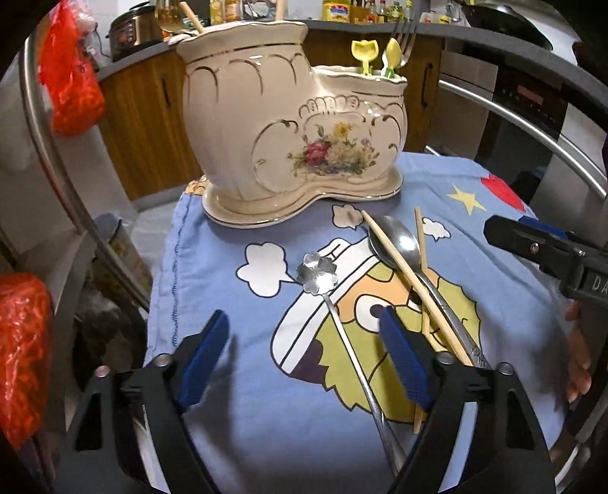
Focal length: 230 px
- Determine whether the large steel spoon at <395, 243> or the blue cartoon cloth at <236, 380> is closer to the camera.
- The blue cartoon cloth.
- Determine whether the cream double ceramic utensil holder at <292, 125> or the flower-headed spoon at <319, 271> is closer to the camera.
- The cream double ceramic utensil holder.
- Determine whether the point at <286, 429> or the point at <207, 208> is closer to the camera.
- The point at <286, 429>.
